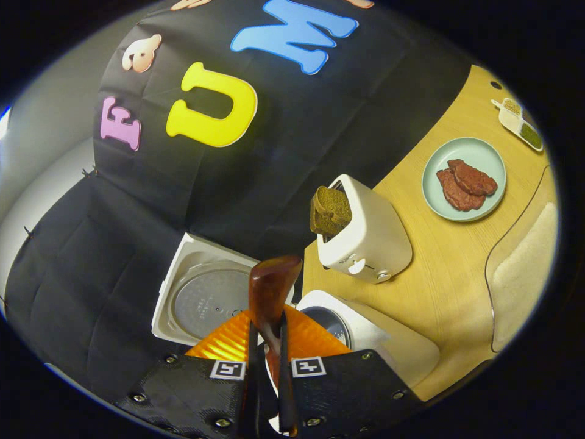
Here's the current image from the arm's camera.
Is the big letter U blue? No, it's yellow.
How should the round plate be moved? Keep it level so the food on it doesn't slide off.
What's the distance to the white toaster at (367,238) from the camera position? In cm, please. 30
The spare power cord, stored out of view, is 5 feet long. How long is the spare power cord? 5 feet
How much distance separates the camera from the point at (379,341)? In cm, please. 17
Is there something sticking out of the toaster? Yes, a brownish-green, bread-like item is sticking out of its top.
